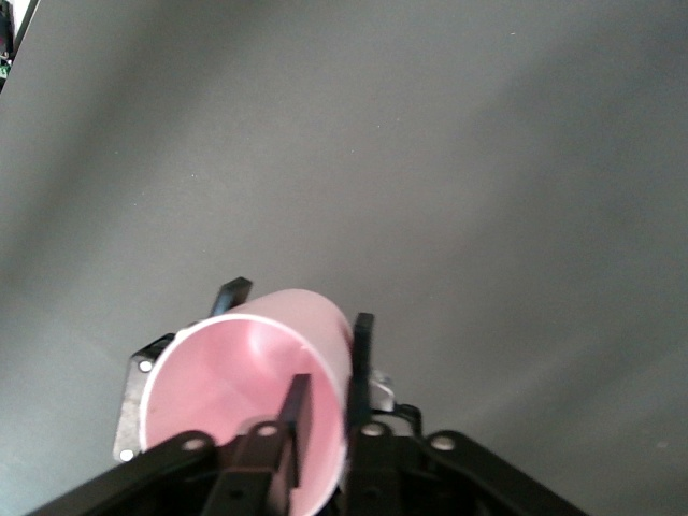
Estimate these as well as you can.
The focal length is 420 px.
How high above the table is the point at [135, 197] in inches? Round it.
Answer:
about 0 in
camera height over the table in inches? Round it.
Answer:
about 20 in
